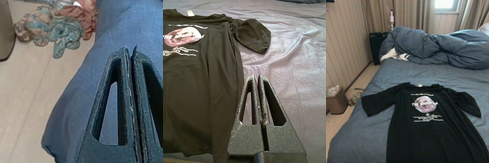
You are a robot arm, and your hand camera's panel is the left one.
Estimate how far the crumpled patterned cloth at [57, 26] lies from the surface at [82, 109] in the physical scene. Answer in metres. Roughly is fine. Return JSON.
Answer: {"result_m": 1.0}
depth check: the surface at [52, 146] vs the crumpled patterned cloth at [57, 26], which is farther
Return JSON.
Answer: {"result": "crumpled patterned cloth at [57, 26]"}
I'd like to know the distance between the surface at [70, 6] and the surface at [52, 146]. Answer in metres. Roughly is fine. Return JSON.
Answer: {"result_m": 1.1}
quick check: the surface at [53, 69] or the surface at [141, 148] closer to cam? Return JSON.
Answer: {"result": "surface at [141, 148]"}
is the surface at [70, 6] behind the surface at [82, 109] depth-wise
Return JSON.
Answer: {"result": true}
